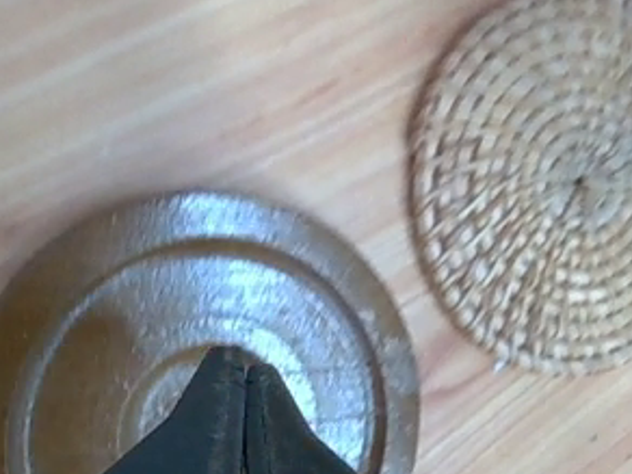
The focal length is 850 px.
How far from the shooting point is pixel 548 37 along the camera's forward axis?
22.8 cm

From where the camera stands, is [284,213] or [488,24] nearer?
[284,213]

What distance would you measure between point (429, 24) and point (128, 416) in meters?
0.122

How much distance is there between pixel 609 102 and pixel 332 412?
114 mm

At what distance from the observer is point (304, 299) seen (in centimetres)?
19.8

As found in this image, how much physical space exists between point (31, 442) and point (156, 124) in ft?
0.246

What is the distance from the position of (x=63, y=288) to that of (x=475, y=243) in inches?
4.13

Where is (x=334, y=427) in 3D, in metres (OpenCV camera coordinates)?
(0.004, 0.046, 0.203)

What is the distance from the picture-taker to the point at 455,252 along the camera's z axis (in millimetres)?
219

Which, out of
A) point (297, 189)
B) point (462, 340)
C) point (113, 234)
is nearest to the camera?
point (113, 234)

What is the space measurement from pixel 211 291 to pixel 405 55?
78mm

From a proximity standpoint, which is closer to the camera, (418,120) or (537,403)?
(418,120)

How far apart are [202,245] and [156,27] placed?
5.0 centimetres

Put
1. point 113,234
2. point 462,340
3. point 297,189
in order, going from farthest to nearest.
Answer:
point 462,340 > point 297,189 > point 113,234

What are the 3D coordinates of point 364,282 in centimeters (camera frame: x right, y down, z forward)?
(1.1, 1.1, 20.2)

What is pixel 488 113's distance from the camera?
0.726 feet

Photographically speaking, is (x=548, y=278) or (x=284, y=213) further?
(x=548, y=278)

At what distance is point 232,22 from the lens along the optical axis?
19.7cm

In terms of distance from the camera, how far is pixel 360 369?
0.672ft

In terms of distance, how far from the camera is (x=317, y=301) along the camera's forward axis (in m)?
0.199

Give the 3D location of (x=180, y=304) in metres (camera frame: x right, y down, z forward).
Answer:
(-0.030, 0.015, 0.186)

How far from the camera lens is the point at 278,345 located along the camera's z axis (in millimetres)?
197

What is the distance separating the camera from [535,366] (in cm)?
23.2
